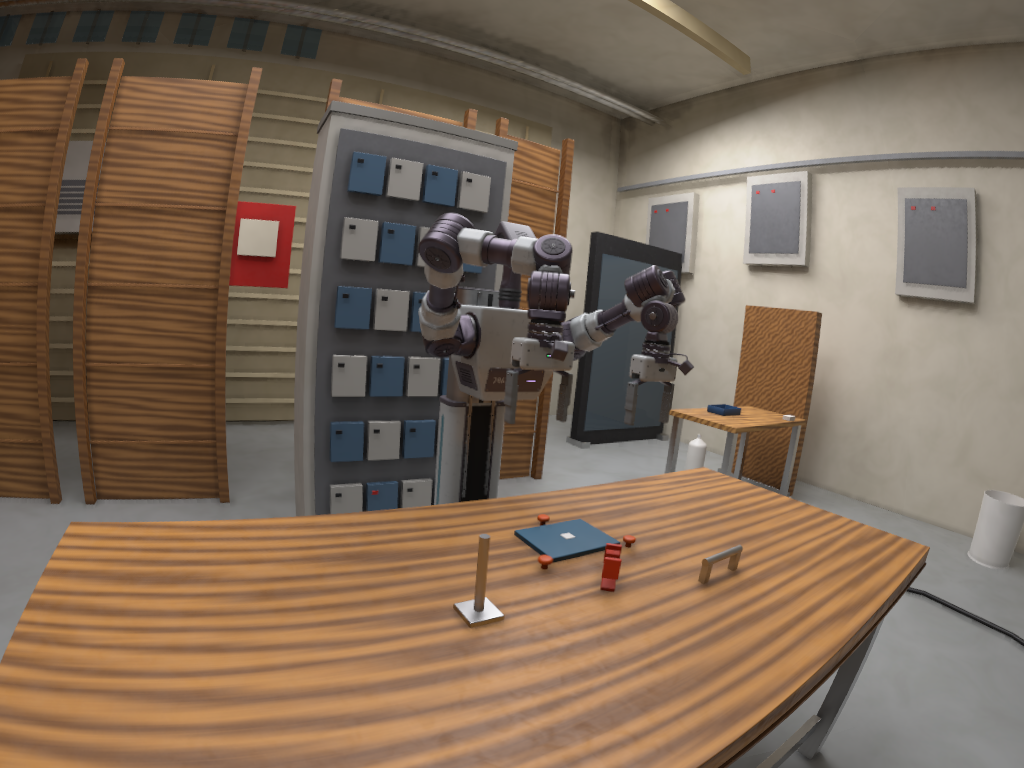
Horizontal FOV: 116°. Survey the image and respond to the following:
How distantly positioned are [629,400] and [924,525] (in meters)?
3.678

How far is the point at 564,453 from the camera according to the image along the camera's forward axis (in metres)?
4.532

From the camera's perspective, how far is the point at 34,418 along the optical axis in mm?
1963

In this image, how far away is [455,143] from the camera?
7.394 ft

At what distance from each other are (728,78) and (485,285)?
4.135 meters

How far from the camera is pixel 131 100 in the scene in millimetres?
1959

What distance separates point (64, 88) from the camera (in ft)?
5.596

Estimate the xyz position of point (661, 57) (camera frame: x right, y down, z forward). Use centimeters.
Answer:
(150.7, -329.1, 423.1)

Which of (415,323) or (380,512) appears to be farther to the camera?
(415,323)

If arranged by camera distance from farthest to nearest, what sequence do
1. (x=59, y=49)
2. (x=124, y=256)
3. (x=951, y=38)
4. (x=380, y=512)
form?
1. (x=59, y=49)
2. (x=951, y=38)
3. (x=124, y=256)
4. (x=380, y=512)

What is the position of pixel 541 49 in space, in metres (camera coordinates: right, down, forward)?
(0.303, -3.431, 4.422)

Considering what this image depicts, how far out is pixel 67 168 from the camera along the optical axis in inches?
111.45

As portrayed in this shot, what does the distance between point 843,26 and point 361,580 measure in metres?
4.924

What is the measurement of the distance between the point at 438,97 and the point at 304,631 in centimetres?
523.6

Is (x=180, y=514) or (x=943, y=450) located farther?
(x=943, y=450)

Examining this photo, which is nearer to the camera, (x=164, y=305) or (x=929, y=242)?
(x=164, y=305)

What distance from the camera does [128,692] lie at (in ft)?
1.320

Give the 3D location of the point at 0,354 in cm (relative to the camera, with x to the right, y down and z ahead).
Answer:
(-285.5, -16.5, 179.8)

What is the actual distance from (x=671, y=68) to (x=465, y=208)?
3772 mm

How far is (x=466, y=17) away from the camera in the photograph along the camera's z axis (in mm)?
3871

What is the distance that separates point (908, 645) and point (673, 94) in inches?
225.13

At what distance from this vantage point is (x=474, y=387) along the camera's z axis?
1.387 m

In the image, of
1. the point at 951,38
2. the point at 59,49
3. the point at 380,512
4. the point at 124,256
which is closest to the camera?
the point at 380,512
